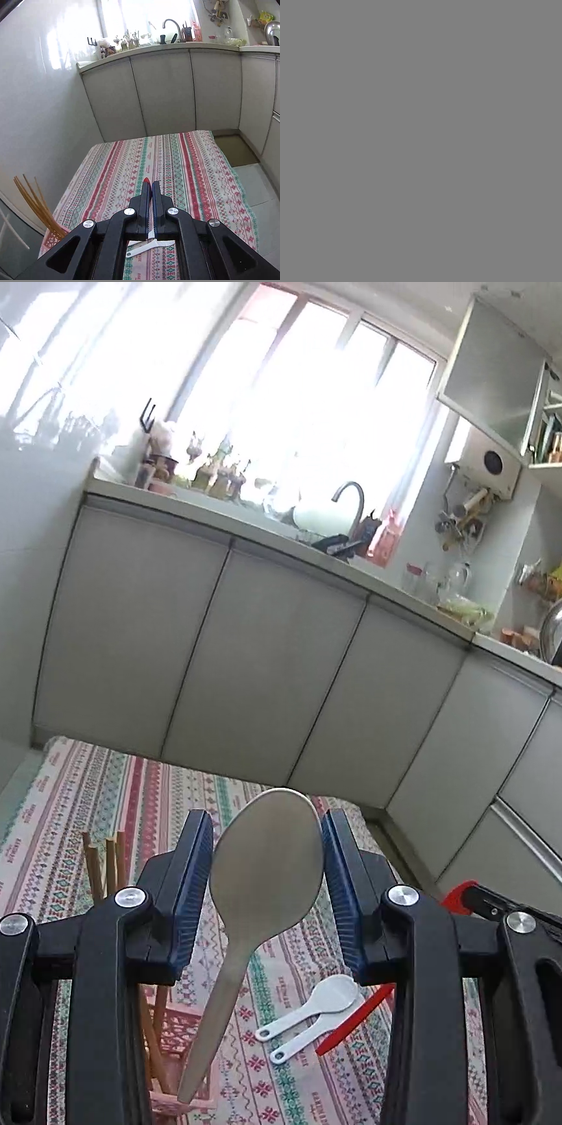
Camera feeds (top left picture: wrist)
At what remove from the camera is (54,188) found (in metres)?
0.569

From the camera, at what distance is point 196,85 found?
2.714 feet

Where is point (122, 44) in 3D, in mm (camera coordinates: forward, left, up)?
(1201, 225, 1078)

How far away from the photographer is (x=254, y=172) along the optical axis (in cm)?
61.2

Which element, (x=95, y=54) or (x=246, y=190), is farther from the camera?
(x=95, y=54)

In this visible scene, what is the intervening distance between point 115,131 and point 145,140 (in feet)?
1.898

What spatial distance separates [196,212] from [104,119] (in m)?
0.990

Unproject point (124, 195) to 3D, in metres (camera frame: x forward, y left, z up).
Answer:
(0.380, 0.050, -0.169)

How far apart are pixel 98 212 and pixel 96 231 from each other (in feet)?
1.093

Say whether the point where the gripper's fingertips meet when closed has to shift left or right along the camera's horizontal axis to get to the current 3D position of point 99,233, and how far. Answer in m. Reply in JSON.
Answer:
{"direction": "left", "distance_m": 0.037}

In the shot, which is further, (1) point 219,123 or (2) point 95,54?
(2) point 95,54

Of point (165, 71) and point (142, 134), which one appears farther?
point (142, 134)

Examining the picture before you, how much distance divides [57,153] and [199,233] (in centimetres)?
77.6

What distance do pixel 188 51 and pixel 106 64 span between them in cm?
57.7

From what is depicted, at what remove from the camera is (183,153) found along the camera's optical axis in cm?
47.9

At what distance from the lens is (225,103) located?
84.6 cm

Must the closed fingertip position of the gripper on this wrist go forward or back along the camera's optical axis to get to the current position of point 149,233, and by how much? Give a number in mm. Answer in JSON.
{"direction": "forward", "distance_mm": 128}

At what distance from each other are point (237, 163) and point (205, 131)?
17.52 inches

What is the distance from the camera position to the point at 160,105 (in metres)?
0.952

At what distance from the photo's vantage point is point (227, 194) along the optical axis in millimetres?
281

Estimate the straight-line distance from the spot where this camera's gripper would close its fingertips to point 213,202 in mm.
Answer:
258

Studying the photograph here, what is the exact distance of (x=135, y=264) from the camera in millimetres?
193

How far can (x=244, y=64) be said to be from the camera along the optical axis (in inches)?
23.97

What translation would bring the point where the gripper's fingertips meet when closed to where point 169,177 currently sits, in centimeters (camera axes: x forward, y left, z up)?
(27.2, -8.2, -7.1)

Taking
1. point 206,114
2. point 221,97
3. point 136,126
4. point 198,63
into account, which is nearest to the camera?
point 198,63

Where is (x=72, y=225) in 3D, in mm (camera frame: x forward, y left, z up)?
(303, 215, -252)

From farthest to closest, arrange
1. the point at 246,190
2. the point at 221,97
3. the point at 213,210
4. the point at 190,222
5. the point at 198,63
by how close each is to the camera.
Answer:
the point at 221,97
the point at 198,63
the point at 246,190
the point at 213,210
the point at 190,222
